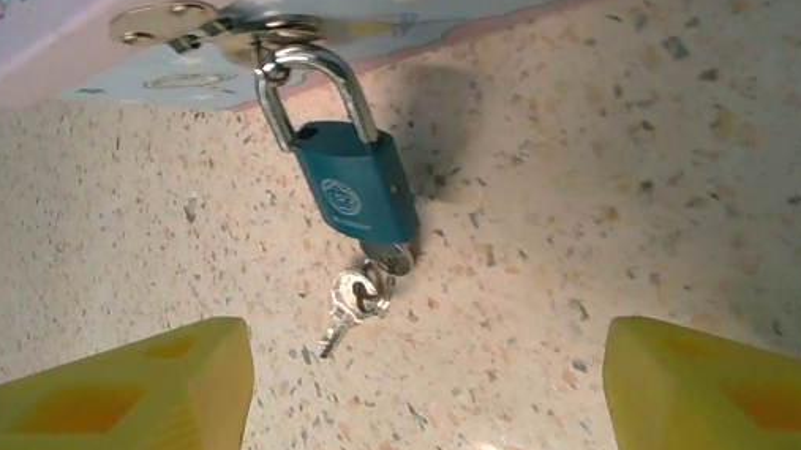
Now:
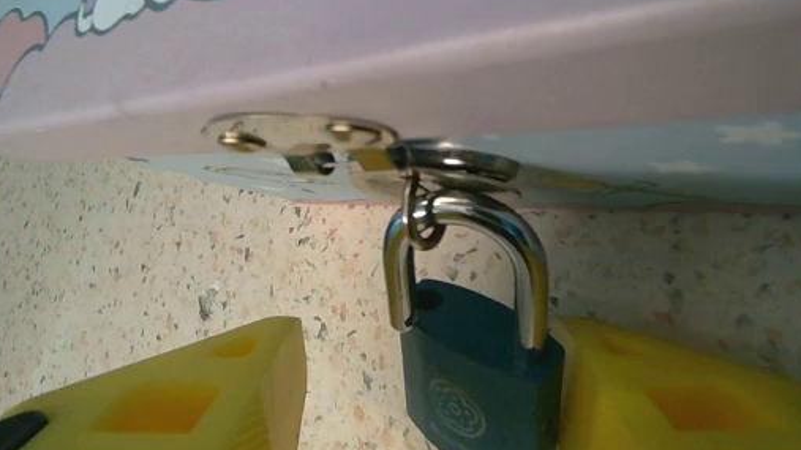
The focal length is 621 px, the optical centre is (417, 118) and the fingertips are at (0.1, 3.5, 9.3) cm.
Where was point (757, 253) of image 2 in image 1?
[518, 52]
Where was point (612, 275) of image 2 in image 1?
[441, 94]
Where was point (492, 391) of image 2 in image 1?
[353, 175]
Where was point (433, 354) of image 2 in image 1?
[315, 163]
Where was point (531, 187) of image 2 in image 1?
[353, 40]
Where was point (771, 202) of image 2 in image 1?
[503, 12]
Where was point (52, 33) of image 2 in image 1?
[6, 5]
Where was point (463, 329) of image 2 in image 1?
[330, 143]
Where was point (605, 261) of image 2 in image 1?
[436, 86]
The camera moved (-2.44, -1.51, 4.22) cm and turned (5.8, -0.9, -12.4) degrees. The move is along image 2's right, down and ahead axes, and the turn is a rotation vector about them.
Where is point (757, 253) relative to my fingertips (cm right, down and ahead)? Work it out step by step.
Match in image 1: (518, 52)
Lens distortion: small
Corrected for the turn = (518, 52) rotated by (-5.8, 0.9, 12.4) degrees = (533, 139)
Shift in x = 533 - 757 = -224 px
Pixels from centre = 533 - 417 = 116 px
Depth = (focal length · move right - pixels from centre · move ahead) / shift = (621 · (-2.44) - 116 · 4.22) / (-224) = (-1515.24 - 489.52) / (-224) = -2004.76 / (-224) = 8.9 cm
Right of the camera = (x - centre x) · depth / focal length = (757 - 417) · 8.9 / 621 = 4.9 cm
Down from the camera = (y - centre y) · depth / focal length = (253 - 118) · 8.9 / 621 = 1.9 cm
Offset = (right, down, depth) - fingertips = (4.9, 1.9, 8.9) - (0.1, 3.5, 9.3) = (4.8, -1.6, -0.4) cm
Between the fingers? maybe
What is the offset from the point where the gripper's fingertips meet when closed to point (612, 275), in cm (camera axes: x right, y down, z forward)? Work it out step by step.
Match in image 1: (441, 94)
Lens distortion: small
Corrected for the turn = (441, 94) rotated by (-5.8, 0.9, 12.4) degrees = (449, 163)
Shift in x = 449 - 612 = -163 px
Pixels from centre = 449 - 417 = 32 px
Depth = (focal length · move right - pixels from centre · move ahead) / shift = (621 · (-2.44) - 32 · 4.22) / (-163) = (-1515.24 - 135.04) / (-163) = -1650.28 / (-163) = 10.1 cm
Right of the camera = (x - centre x) · depth / focal length = (612 - 417) · 10.1 / 621 = 3.2 cm
Down from the camera = (y - centre y) · depth / focal length = (275 - 118) · 10.1 / 621 = 2.6 cm
Offset = (right, down, depth) - fingertips = (3.2, 2.6, 10.1) - (0.1, 3.5, 9.3) = (3.1, -0.9, 0.8) cm
Between the fingers? maybe
